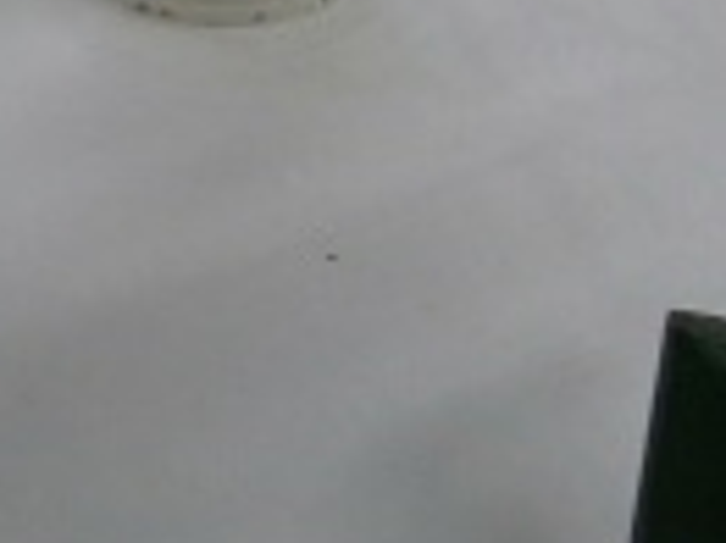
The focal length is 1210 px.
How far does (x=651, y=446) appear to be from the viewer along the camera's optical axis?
97 mm

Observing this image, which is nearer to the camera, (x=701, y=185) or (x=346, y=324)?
(x=346, y=324)

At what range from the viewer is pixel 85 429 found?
0.11 metres

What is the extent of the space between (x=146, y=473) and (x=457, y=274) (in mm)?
40

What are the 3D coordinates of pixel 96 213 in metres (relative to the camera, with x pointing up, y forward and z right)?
(0.006, 0.122, -0.028)

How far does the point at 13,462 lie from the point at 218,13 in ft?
0.19

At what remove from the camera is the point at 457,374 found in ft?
0.40

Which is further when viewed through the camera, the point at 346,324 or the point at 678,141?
the point at 678,141

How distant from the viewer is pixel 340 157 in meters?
0.13

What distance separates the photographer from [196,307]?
0.12 m

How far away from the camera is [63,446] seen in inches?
4.26

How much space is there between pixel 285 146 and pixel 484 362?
0.103 ft

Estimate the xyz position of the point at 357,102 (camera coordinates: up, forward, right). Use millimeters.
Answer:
(19, 138, -1)

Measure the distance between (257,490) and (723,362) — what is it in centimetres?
4.2

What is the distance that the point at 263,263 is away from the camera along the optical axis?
0.407ft

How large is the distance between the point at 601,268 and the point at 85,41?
0.200 ft

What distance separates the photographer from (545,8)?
15.3cm

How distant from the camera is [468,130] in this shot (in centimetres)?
14.0

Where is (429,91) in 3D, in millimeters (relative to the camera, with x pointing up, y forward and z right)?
(20, 141, 7)

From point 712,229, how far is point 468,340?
0.106ft
